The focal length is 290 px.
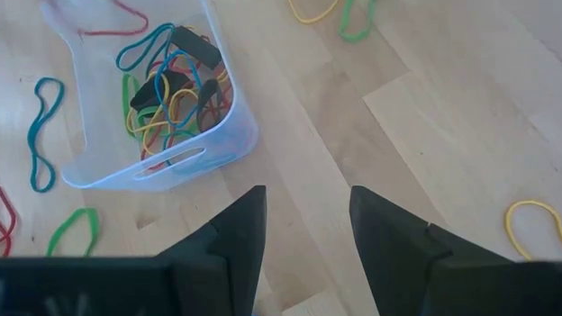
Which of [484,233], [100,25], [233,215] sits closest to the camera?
[233,215]

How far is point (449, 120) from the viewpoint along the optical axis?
23.5cm

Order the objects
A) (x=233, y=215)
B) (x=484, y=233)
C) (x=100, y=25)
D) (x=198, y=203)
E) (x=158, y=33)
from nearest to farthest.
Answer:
(x=233, y=215) < (x=484, y=233) < (x=198, y=203) < (x=158, y=33) < (x=100, y=25)

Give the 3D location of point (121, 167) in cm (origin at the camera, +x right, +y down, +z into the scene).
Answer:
(-15.8, 1.0, 28.7)

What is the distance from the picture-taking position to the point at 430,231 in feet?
0.236

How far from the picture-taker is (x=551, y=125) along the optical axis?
21.9 cm

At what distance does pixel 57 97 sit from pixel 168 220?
0.212m

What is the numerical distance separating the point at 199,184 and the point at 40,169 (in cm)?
18.9

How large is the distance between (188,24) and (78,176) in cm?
19.8

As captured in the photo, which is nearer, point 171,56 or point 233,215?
point 233,215

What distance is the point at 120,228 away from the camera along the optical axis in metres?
0.269

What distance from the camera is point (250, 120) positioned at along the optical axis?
26.0cm

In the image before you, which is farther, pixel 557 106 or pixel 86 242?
pixel 86 242

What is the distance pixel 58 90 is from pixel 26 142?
0.068 m

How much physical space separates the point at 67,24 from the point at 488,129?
1.554ft

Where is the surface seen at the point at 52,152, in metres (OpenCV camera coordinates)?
(-0.247, -0.006, 0.310)

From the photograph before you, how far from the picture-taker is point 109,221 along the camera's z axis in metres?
0.273

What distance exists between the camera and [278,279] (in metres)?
0.229

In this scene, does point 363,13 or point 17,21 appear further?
point 17,21

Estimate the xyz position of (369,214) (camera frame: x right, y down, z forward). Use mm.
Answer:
(26, 17, 87)

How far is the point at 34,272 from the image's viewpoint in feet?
0.113

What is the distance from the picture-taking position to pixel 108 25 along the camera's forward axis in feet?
1.132

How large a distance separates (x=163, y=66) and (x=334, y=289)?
0.798 ft
